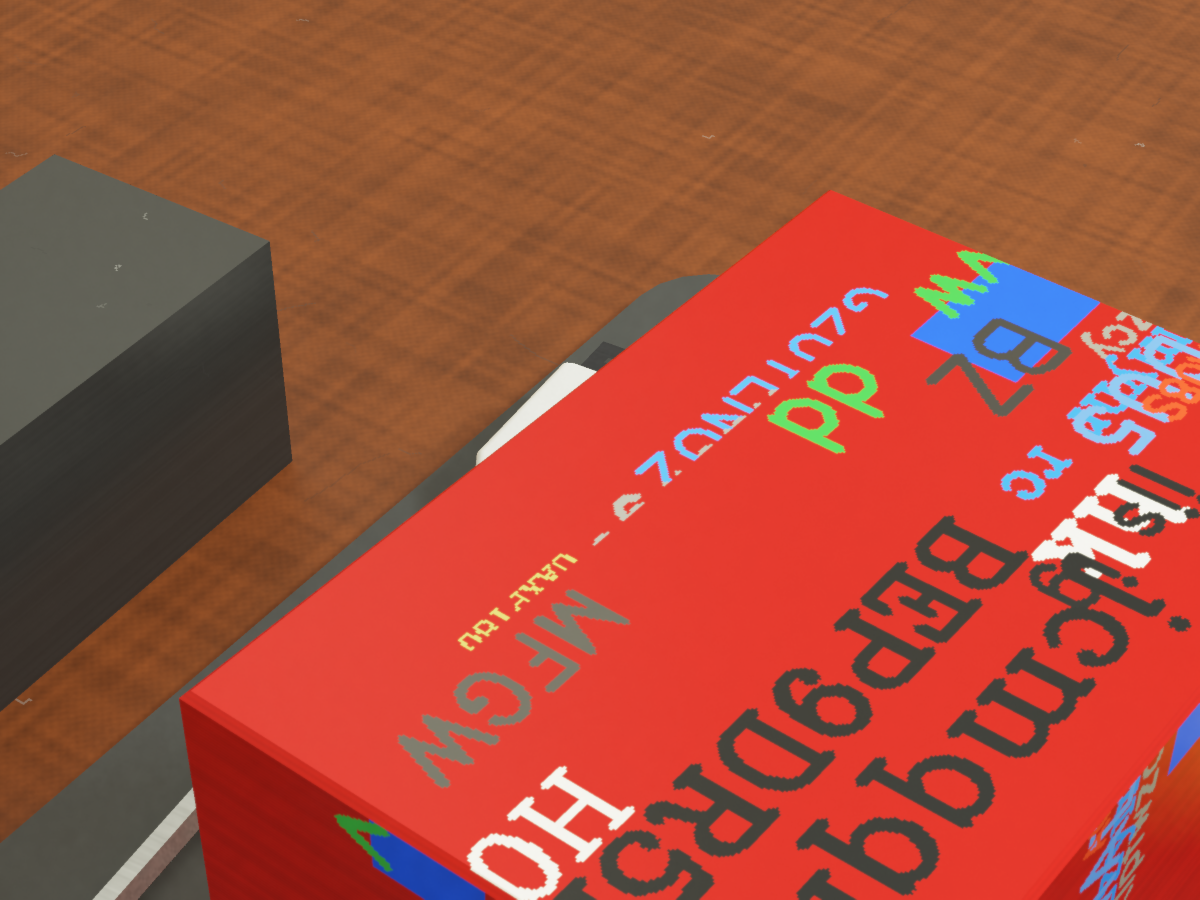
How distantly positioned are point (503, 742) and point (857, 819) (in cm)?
3.1

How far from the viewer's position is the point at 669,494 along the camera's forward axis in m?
0.231

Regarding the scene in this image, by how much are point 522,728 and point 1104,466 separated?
66mm

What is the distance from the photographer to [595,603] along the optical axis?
219 millimetres

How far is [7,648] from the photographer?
32.8cm

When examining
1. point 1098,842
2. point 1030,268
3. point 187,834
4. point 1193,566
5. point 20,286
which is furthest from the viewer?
point 1030,268

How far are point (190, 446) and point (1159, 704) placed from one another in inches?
6.96

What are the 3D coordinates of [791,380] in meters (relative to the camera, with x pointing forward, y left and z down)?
(0.244, -0.019, -0.007)

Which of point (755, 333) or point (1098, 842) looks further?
point (755, 333)

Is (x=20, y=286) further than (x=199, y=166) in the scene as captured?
No

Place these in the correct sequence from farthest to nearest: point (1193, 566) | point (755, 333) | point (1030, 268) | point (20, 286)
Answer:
point (1030, 268) > point (20, 286) > point (755, 333) > point (1193, 566)

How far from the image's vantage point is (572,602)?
0.719ft

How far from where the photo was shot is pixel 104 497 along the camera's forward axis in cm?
33.4

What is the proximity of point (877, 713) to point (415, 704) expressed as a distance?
4.0 cm

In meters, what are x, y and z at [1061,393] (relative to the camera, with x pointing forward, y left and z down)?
(0.243, -0.047, -0.006)

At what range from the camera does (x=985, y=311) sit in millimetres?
254

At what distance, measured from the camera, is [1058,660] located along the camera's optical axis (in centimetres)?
21.4

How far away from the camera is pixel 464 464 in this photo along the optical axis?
0.369 meters

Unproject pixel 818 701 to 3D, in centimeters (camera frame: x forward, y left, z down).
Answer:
(21.0, -1.9, 2.2)

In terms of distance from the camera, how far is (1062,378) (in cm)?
24.5

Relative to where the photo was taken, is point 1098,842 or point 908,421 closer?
point 1098,842

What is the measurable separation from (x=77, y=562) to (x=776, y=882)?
166mm

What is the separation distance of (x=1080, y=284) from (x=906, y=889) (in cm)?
23.2
